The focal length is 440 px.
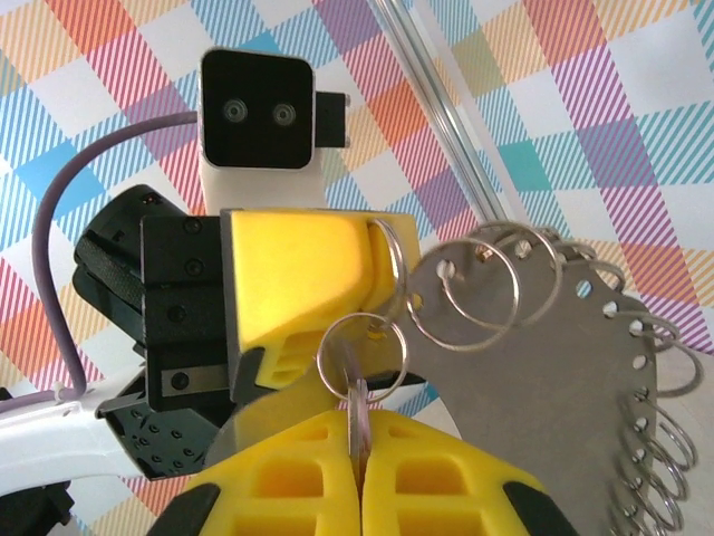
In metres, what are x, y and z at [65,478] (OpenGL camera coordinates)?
(-0.190, -0.138, -0.287)

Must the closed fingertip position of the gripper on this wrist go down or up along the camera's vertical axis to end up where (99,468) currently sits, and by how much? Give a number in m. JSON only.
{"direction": "down", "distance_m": 0.090}

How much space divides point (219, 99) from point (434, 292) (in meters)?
0.11

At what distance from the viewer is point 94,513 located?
0.72m

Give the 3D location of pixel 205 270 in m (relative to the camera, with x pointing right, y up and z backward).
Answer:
(-0.050, 0.000, -0.151)

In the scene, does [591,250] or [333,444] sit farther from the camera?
[591,250]

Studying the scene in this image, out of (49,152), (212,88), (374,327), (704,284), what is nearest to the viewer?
(374,327)

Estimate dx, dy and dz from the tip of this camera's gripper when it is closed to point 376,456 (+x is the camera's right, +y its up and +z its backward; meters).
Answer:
(0.003, 0.005, 0.022)

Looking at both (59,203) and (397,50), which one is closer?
(59,203)

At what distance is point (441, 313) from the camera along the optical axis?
0.316ft

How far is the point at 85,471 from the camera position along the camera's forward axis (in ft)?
0.92

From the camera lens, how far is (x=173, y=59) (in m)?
0.67

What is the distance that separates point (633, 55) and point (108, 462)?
0.59 m

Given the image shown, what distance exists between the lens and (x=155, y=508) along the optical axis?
2.458 ft

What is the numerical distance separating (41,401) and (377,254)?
0.32 meters

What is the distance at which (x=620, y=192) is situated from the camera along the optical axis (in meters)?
0.57

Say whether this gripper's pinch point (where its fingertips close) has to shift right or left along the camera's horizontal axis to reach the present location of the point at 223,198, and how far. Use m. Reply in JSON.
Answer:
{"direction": "left", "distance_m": 0.050}

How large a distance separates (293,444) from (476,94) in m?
0.73

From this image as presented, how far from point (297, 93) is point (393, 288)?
0.11 meters

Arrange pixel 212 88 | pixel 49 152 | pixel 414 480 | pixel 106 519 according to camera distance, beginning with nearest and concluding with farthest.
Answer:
pixel 414 480 → pixel 212 88 → pixel 49 152 → pixel 106 519

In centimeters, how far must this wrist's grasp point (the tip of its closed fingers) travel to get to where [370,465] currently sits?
2.5

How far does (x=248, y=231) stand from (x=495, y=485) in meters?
0.07

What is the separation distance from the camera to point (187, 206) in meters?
0.70

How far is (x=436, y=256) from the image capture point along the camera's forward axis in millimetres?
94

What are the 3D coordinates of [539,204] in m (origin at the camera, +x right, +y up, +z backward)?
(0.312, 0.107, -0.727)

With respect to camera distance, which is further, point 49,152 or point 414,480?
point 49,152

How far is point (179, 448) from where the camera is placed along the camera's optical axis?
24.4 cm
